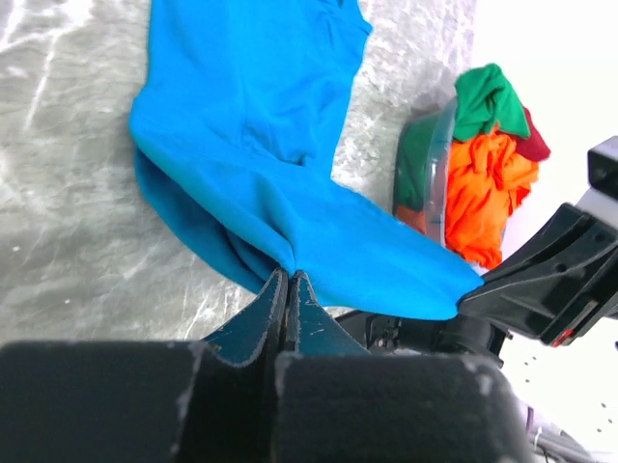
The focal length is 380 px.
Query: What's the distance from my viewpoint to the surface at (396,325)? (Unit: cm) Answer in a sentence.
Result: The distance between the lens and the surface at (396,325) is 57.5 centimeters.
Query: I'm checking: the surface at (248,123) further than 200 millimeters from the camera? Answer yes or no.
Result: yes
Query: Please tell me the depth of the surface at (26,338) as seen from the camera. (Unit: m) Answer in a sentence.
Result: The range from the camera to the surface at (26,338) is 0.225 meters.
